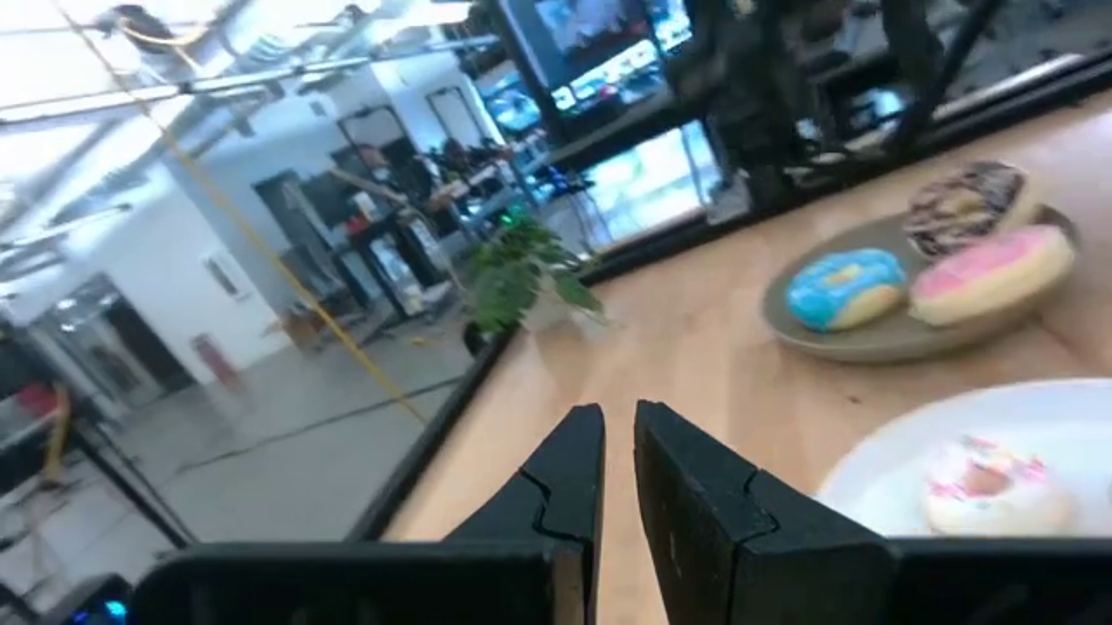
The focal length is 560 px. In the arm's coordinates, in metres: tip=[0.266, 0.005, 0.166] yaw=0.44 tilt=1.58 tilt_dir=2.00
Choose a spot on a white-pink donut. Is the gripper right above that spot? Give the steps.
White-pink donut: pixel (994, 495)
Going straight down, the gripper lands: below the image
Gap right in the image ≈ 0.113 m
Gap up in the image ≈ 0.094 m
Image right, in the arm's axes = (cos(yaw), sin(yaw)) = (cos(0.44), sin(0.44)) = (0.905, 0.426)
Image up, in the arm's axes = (-sin(yaw), cos(yaw)) = (-0.426, 0.905)
Move = gap right * image right + gap up * image up = 0.113 * (0.905, 0.426) + 0.094 * (-0.426, 0.905) = (0.062, 0.133) m
Target = tip + move = (0.266, 0.005) + (0.062, 0.133) = (0.328, 0.138) m
Distance to move = sqrt(0.062^2 + 0.133^2) = 0.147 m
Lined up (within 0.02 m)? 0.147 >= 0.02, so no
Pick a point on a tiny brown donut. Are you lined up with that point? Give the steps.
Tiny brown donut: pixel (982, 202)
Going straight down, the gripper lands: below the image
Gap right in the image ≈ 0.256 m
Gap up in the image ≈ 0.292 m
Image right, in the arm's axes = (cos(yaw), sin(yaw)) = (cos(0.44), sin(0.44)) = (0.905, 0.426)
Image up, in the arm's axes = (-sin(yaw), cos(yaw)) = (-0.426, 0.905)
Move = gap right * image right + gap up * image up = 0.256 * (0.905, 0.426) + 0.292 * (-0.426, 0.905) = (0.107, 0.373) m
Target = tip + move = (0.266, 0.005) + (0.107, 0.373) = (0.373, 0.378) m
Distance to move = sqrt(0.107^2 + 0.373^2) = 0.388 m
Lined up (within 0.02 m)? 0.388 >= 0.02, so no
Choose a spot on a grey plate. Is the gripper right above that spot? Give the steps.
Grey plate: pixel (893, 339)
Going straight down, the gripper lands: below the image
Gap right in the image ≈ 0.152 m
Gap up in the image ≈ 0.240 m
Image right, in the arm's axes = (cos(yaw), sin(yaw)) = (cos(0.44), sin(0.44)) = (0.905, 0.426)
Image up, in the arm's axes = (-sin(yaw), cos(yaw)) = (-0.426, 0.905)
Move = gap right * image right + gap up * image up = 0.152 * (0.905, 0.426) + 0.240 * (-0.426, 0.905) = (0.035, 0.282) m
Target = tip + move = (0.266, 0.005) + (0.035, 0.282) = (0.301, 0.287) m
Distance to move = sqrt(0.035^2 + 0.282^2) = 0.284 m
Lined up (within 0.02 m)? 0.284 >= 0.02, so no
